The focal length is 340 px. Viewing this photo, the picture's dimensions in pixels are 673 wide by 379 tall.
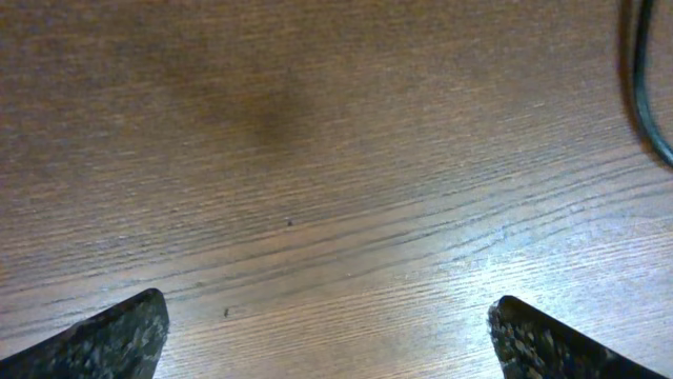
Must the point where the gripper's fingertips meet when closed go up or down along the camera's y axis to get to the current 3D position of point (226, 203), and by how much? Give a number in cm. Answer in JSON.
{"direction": "up", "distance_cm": 2.8}

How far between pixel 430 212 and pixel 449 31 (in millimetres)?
77

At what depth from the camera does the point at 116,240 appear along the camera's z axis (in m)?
0.138

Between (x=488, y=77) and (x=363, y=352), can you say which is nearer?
(x=488, y=77)

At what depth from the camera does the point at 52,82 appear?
0.402ft

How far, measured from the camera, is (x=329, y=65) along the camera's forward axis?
0.135 m

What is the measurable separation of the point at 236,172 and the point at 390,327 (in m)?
0.105

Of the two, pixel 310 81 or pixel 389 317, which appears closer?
pixel 310 81

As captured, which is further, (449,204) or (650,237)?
(650,237)

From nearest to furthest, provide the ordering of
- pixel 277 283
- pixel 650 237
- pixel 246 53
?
1. pixel 246 53
2. pixel 277 283
3. pixel 650 237

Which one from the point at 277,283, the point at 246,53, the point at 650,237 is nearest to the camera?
the point at 246,53

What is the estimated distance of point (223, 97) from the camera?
13.2 cm

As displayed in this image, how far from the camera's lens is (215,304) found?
0.496 ft

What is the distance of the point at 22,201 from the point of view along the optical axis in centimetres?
13.0

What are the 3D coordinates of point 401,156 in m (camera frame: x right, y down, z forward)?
(0.028, -0.015, 0.149)

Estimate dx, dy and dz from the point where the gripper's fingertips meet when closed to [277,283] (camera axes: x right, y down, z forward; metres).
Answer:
(-0.026, 0.008, 0.058)

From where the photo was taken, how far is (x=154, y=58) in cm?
12.6

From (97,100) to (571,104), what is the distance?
200 mm

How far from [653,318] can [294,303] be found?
0.205 m

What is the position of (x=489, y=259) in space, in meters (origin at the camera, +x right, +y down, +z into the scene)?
(0.075, 0.034, 0.167)

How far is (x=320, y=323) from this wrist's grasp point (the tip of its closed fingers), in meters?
0.073

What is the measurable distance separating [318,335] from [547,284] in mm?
121

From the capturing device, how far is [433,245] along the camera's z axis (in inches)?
6.34

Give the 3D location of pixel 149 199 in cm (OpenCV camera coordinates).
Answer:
(-7.5, 0.4, 13.7)

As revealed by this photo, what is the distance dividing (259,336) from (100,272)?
0.073m

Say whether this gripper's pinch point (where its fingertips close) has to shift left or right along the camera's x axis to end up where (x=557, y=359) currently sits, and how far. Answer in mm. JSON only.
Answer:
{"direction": "right", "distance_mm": 47}

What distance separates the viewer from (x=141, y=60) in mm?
125
